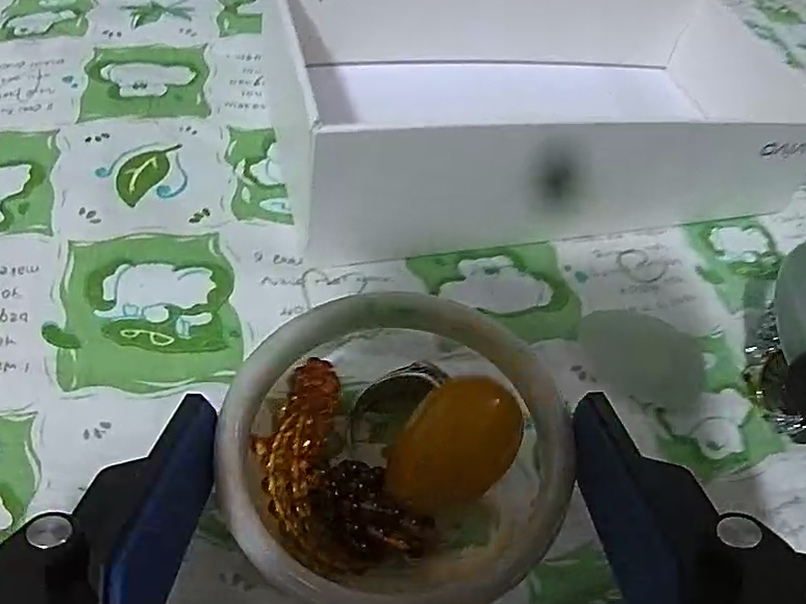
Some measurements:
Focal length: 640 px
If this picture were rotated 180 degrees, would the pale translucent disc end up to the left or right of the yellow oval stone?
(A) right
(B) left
(B) left
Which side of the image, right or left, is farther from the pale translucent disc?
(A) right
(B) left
(B) left
